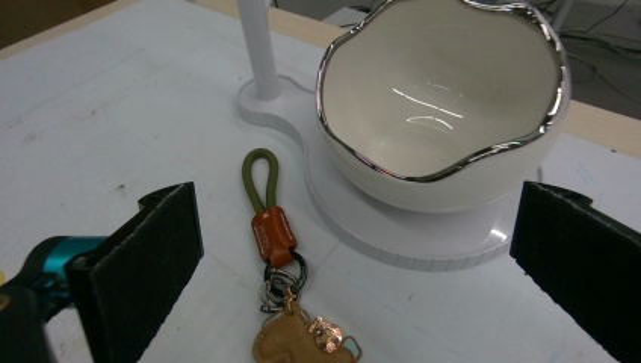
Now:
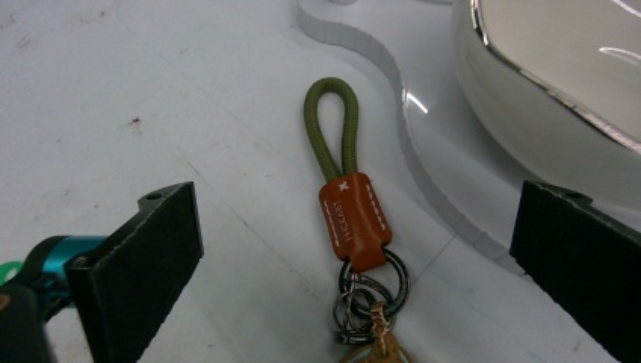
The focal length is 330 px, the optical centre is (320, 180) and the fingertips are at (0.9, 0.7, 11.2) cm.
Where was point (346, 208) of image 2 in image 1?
[267, 228]
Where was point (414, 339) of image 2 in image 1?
[313, 306]
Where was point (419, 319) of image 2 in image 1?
[316, 294]
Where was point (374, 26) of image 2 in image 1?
[288, 114]
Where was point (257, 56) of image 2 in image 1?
[210, 137]
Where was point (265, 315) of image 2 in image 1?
[215, 304]
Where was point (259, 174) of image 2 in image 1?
[211, 215]
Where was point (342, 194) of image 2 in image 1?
[265, 220]
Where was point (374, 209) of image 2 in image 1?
[285, 228]
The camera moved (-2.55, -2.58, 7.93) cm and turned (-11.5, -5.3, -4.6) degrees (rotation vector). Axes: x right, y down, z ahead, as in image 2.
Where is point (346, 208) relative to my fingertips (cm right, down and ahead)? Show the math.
Match in image 1: (267, 228)
Lens distortion: small
Corrected for the turn = (267, 228) rotated by (11.5, 5.3, 4.6) degrees = (297, 158)
Shift in y = 158 - 208 = -50 px
Pixels from centre = 158 - 180 = -22 px
Depth = (focal length * move down - pixels from centre * move ahead) / shift = (330 * (-2.58) - (-22) * 7.93) / (-50) = (-851.4 - (-174.46)) / (-50) = -676.94 / (-50) = 13.5 cm
Right of the camera = (x - centre x) * depth / focal length = (346 - 320) * 13.5 / 330 = 1.1 cm
Down from the camera = (y - centre y) * depth / focal length = (208 - 180) * 13.5 / 330 = 1.1 cm
From the fingertips = (right, down, depth) - fingertips = (1.1, 1.1, 13.5) - (0.9, 0.7, 11.2) = (0.2, 0.4, 2.3) cm
Would closing now pinch that exact spot? no
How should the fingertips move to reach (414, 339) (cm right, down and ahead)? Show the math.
Match in image 1: (313, 306)
Lens distortion: small
Corrected for the turn = (313, 306) rotated by (11.5, 5.3, 4.6) degrees = (336, 235)
Shift in y = 235 - 339 = -104 px
Pixels from centre = 235 - 180 = 55 px
Depth = (focal length * move down - pixels from centre * move ahead) / shift = (330 * (-2.58) - 55 * 7.93) / (-104) = (-851.4 - 436.15) / (-104) = -1287.55 / (-104) = 12.4 cm
Right of the camera = (x - centre x) * depth / focal length = (414 - 320) * 12.4 / 330 = 3.5 cm
Down from the camera = (y - centre y) * depth / focal length = (339 - 180) * 12.4 / 330 = 6.0 cm
From the fingertips = (right, down, depth) - fingertips = (3.5, 6.0, 12.4) - (0.9, 0.7, 11.2) = (2.6, 5.3, 1.2) cm
Would closing now pinch that exact spot? no
